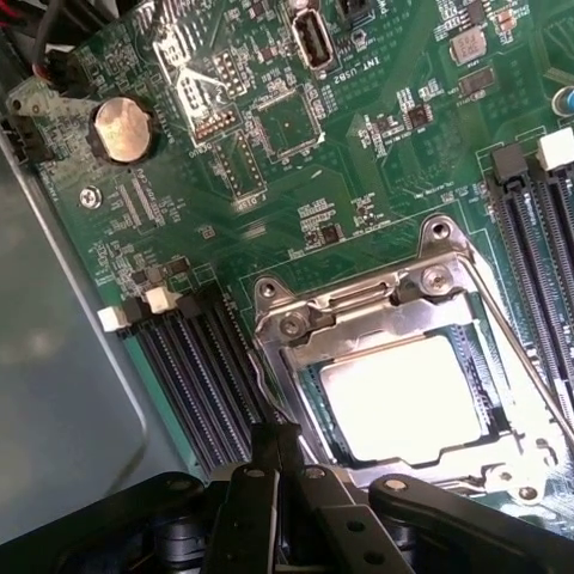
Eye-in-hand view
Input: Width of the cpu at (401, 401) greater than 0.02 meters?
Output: yes
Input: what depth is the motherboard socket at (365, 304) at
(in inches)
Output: Estimated at 5.7 inches.
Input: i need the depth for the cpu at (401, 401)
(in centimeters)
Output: Depth: 15.1 centimeters.
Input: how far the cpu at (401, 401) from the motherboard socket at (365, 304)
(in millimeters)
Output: Best guess: 34 millimeters.
